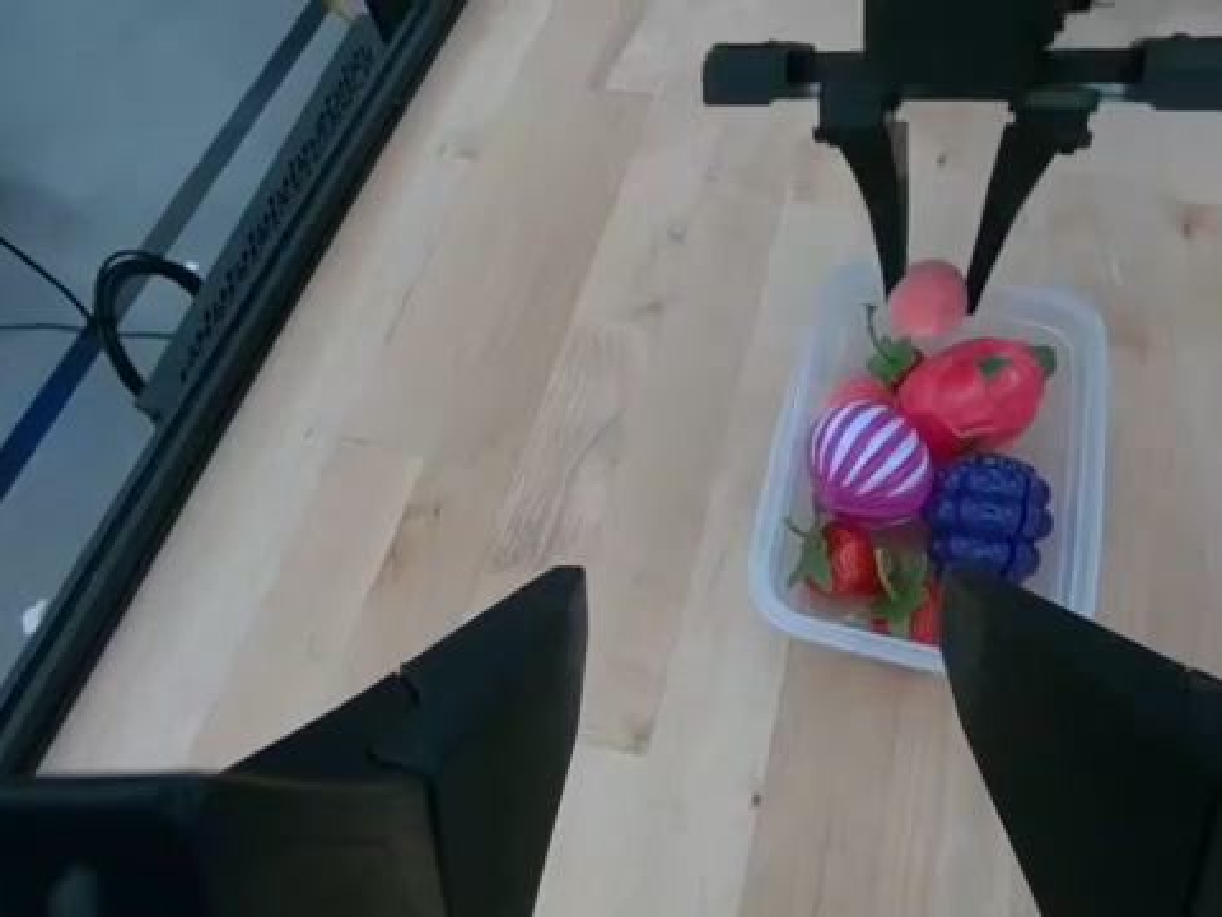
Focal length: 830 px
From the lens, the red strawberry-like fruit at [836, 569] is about 328 mm away.
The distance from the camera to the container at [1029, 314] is 356 mm.
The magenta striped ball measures 48 mm across.
